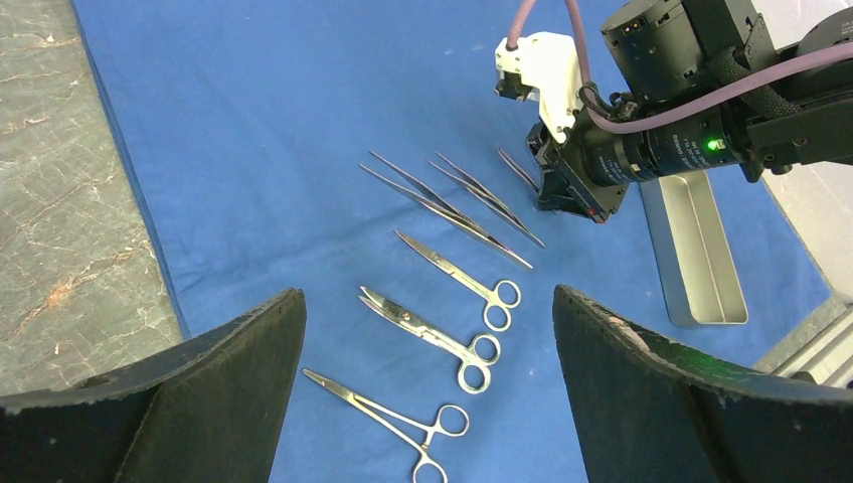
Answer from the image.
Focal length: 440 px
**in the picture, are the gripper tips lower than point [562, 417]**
No.

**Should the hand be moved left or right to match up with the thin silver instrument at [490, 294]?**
Right, I think.

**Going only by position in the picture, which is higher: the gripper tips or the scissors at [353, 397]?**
In the picture, the gripper tips appear higher than the scissors at [353, 397].

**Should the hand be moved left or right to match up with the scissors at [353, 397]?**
Left, I think.

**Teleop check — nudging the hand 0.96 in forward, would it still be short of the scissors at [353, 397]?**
Yes

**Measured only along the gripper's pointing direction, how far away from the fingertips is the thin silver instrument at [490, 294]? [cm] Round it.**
14 cm more.

